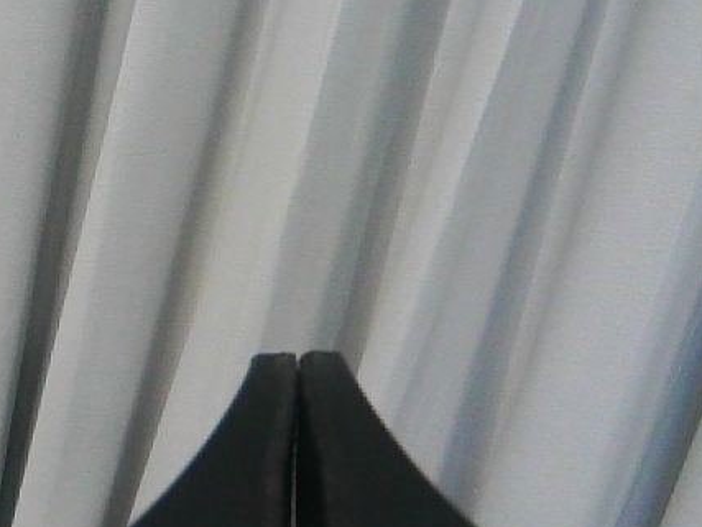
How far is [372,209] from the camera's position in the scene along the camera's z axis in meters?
0.601

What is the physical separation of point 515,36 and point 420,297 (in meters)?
0.184

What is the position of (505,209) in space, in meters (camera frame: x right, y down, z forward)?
(0.107, -0.038, 0.573)

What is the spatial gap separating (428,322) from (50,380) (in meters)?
0.280

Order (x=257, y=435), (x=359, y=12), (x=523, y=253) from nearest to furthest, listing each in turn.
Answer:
(x=257, y=435) → (x=359, y=12) → (x=523, y=253)

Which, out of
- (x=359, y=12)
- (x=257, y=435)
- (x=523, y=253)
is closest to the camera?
(x=257, y=435)

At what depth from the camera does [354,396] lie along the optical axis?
9.9 cm

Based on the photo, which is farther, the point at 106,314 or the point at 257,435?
the point at 106,314

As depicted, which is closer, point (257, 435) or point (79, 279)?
point (257, 435)

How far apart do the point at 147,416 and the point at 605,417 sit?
340 mm

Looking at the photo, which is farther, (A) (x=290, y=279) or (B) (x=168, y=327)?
(B) (x=168, y=327)

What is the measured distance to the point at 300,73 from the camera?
0.549 m

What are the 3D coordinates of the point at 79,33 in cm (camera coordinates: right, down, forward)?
(-20.3, -17.2, 58.7)

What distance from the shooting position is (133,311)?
0.602 metres

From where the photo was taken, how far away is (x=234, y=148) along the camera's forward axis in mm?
585

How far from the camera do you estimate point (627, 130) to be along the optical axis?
543mm

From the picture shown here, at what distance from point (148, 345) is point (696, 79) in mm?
423

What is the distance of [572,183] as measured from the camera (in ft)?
1.868

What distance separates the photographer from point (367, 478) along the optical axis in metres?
0.082

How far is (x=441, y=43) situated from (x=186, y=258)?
0.248 metres

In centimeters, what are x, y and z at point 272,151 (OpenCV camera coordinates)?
(-5.5, -7.8, 56.2)

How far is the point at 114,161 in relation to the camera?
563mm

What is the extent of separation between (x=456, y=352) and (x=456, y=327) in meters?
0.019
